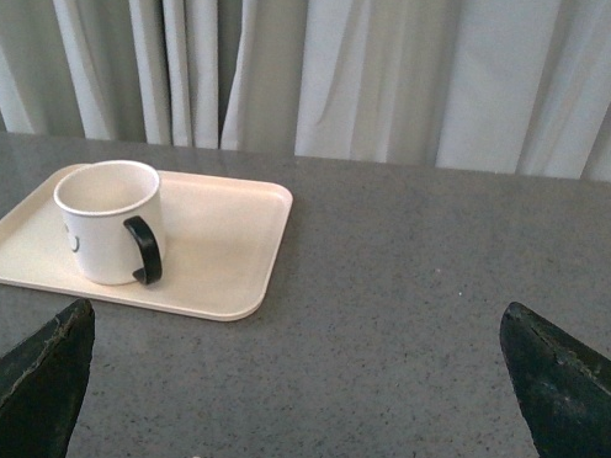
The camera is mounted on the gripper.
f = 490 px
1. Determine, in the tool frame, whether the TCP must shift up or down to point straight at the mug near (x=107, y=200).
Down.
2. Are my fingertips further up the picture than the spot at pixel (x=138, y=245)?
No.
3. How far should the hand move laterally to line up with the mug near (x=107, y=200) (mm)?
162 millimetres to the left.
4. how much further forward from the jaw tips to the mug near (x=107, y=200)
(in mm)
359 millimetres.
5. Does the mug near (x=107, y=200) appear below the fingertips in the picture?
No.
